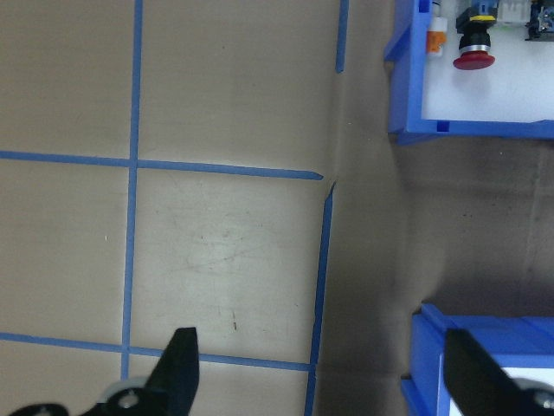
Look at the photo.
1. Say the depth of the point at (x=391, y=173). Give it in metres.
0.471 m
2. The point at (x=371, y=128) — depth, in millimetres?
469 mm
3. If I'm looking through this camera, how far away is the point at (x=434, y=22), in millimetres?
403 mm
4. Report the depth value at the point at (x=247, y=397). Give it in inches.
19.9 in
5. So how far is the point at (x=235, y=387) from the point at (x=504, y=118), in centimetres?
45.2 cm
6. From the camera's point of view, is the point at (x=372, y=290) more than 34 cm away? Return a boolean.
True
